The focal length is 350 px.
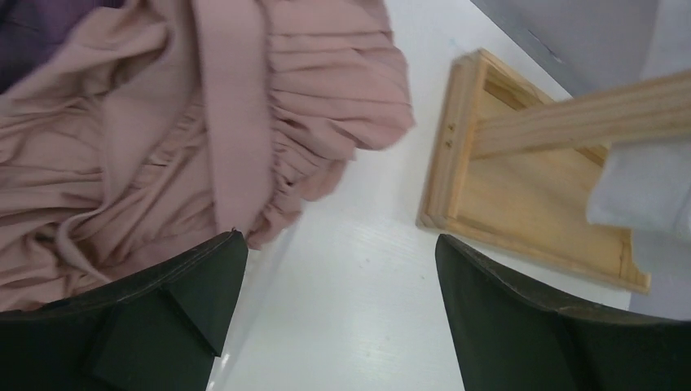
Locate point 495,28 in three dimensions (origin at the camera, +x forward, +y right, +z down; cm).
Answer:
(53.6, 22.2, -26.1)

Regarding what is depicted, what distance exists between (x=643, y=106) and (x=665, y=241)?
0.391 ft

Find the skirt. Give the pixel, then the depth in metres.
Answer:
[644,187], 0.286 metres

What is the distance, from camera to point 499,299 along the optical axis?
8.2cm

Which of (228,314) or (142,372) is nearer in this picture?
(142,372)

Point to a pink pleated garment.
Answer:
(204, 122)

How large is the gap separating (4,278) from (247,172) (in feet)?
0.471

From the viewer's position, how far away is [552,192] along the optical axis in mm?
598

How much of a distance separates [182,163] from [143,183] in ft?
0.099

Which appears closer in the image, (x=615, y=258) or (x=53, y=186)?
(x=53, y=186)

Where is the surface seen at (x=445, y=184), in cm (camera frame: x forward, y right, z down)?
(43.0, 11.5, -1.8)

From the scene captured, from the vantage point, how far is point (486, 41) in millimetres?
524

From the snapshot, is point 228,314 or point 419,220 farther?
point 419,220

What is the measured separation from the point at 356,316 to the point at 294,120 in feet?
0.879

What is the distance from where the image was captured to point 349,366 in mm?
407

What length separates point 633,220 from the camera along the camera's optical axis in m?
0.291

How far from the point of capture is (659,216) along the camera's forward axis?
27.9cm

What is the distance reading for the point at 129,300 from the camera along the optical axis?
0.076m

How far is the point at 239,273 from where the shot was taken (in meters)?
0.142
